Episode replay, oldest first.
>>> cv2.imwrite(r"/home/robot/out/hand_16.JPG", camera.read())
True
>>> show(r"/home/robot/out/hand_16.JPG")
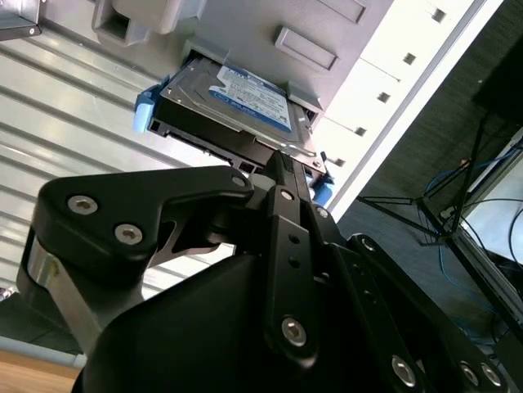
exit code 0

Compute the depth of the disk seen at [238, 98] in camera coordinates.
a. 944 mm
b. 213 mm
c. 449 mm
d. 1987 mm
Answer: b.
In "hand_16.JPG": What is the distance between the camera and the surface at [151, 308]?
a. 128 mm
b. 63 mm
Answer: b.
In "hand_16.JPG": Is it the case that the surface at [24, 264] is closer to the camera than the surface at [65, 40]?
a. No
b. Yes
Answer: b.
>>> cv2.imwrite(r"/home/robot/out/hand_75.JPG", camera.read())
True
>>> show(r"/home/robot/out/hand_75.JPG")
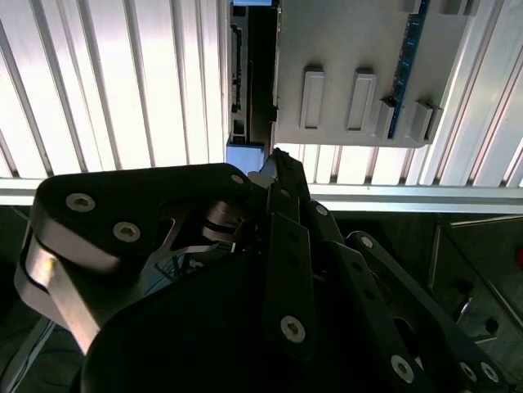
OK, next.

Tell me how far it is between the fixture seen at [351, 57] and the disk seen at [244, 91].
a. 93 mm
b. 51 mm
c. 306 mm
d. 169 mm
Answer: d.
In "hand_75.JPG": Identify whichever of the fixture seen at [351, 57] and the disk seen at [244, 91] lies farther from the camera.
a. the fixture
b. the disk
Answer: a.
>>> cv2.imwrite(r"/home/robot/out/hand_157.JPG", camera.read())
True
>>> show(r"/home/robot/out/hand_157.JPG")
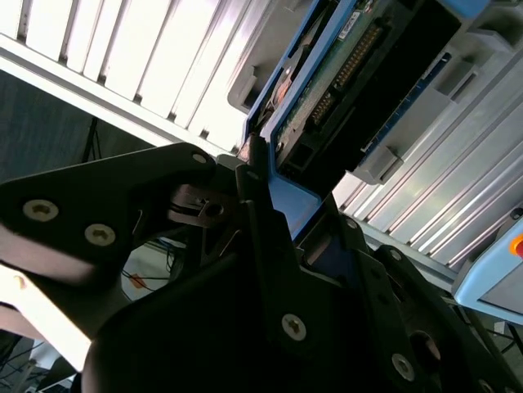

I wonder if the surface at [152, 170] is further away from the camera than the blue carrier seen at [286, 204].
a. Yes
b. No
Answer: b.
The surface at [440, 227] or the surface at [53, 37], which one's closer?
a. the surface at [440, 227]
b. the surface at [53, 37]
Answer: b.
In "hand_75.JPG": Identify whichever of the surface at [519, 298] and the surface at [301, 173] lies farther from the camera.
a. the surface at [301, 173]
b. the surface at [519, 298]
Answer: b.
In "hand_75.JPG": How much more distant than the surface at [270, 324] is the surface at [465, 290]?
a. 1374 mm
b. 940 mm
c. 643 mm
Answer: a.
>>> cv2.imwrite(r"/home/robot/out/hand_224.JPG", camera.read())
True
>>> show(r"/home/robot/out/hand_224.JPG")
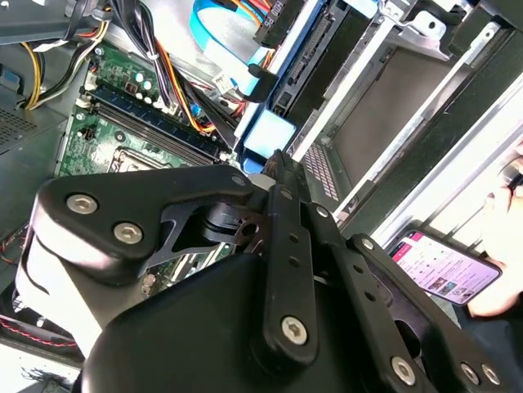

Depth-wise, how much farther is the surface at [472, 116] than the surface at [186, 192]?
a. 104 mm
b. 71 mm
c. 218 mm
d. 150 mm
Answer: b.
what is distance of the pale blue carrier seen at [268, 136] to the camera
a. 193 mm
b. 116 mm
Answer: a.
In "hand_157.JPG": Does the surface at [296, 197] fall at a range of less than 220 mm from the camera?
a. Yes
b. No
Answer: a.
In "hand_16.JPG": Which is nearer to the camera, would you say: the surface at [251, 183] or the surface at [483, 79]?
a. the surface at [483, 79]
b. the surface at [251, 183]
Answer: b.
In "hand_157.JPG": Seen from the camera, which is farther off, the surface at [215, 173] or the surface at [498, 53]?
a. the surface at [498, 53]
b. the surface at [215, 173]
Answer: a.
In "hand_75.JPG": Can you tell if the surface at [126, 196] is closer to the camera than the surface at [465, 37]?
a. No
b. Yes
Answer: b.
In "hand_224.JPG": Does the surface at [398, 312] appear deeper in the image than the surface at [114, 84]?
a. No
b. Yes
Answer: a.
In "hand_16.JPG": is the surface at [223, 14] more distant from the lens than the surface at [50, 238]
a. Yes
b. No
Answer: a.
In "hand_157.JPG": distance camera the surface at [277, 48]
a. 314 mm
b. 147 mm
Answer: a.
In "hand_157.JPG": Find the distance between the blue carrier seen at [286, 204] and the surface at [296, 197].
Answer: 5 mm
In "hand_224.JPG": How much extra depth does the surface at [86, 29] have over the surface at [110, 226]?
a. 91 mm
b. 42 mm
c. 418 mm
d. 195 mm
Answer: d.
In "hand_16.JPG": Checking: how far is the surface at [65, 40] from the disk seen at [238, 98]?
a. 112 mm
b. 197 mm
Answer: b.
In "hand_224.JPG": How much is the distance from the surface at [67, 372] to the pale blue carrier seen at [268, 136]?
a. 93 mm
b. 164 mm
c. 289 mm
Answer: c.
